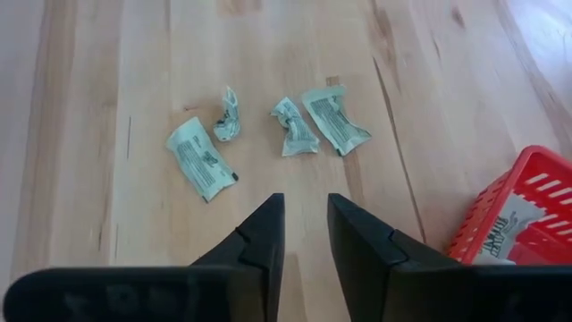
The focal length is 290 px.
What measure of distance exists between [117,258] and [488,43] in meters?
0.338

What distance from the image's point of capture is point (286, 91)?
9.39 inches

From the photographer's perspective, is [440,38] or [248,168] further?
[440,38]

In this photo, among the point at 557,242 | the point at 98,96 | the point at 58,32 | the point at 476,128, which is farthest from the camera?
the point at 58,32

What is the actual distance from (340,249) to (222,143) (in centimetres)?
15.3

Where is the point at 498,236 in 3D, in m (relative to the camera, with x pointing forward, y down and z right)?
(0.186, 0.049, 0.137)

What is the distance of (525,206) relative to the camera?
0.593ft

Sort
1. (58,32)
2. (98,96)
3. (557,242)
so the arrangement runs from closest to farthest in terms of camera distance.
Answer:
1. (557,242)
2. (98,96)
3. (58,32)

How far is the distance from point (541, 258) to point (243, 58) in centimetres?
26.0

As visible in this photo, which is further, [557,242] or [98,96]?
[98,96]

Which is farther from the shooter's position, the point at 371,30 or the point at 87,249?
the point at 371,30

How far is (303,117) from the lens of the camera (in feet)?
0.757

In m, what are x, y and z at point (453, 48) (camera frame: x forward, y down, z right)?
(0.245, -0.094, 0.143)

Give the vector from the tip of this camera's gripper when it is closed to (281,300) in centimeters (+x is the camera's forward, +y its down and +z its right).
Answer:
(8.1, 7.3, -1.3)

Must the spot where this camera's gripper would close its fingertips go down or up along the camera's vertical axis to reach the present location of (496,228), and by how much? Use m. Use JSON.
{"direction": "down", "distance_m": 0.026}

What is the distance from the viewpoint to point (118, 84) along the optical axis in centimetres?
24.8

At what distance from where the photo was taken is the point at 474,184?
0.684 feet

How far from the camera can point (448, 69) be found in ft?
0.785

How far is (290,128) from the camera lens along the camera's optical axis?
22.0 centimetres

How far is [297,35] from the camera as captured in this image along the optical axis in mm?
256

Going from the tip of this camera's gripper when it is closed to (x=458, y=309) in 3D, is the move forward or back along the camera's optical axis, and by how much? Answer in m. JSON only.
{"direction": "back", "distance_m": 0.067}

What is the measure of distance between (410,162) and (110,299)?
0.214 meters

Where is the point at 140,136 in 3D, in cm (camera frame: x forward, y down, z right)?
(23.1, -1.9, -11.5)

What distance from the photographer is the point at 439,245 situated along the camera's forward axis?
196mm

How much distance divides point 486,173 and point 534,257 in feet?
0.196

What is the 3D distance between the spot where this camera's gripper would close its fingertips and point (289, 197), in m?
0.103

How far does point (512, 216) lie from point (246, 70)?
21.9 centimetres
